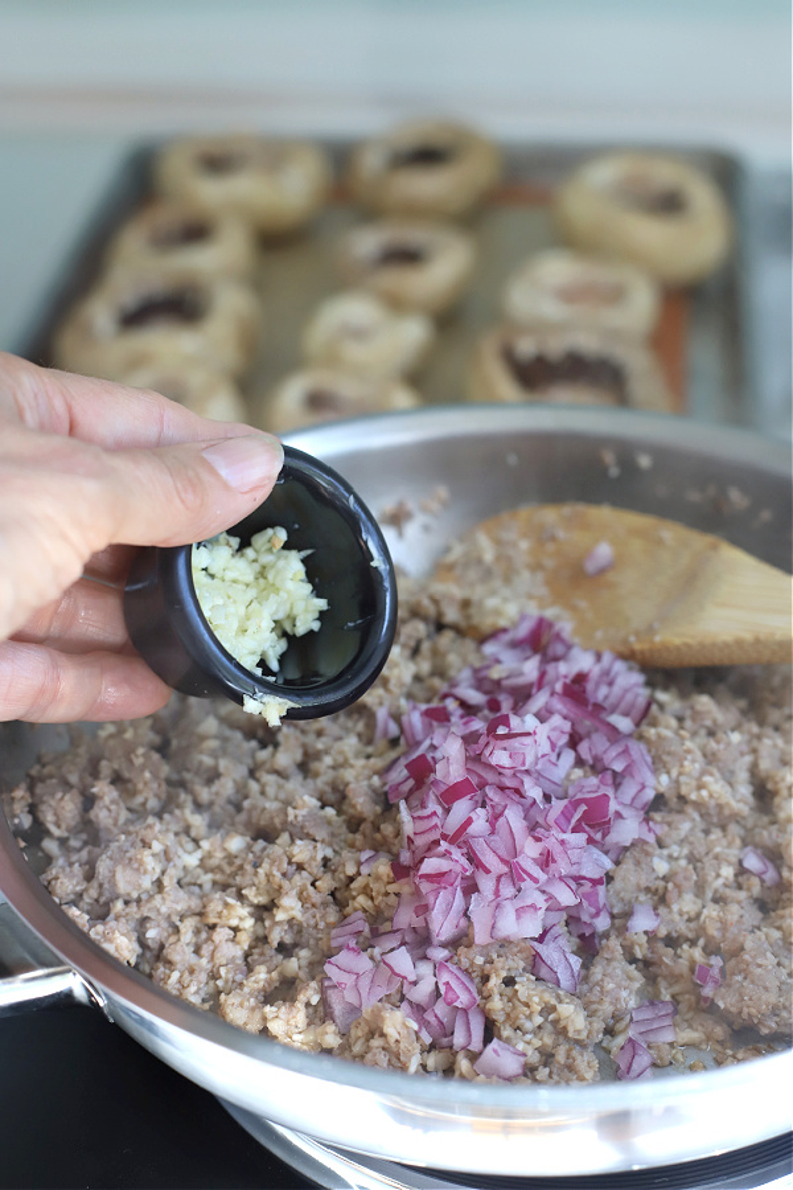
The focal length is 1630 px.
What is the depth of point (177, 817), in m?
0.39
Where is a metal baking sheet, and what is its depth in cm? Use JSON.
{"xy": [501, 245], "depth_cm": 80.2}
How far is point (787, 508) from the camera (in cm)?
44.2
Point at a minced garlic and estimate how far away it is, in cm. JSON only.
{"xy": [257, 602], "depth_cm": 38.5}
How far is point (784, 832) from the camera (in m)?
0.38
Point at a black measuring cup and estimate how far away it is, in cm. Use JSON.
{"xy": [331, 579], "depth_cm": 39.2}
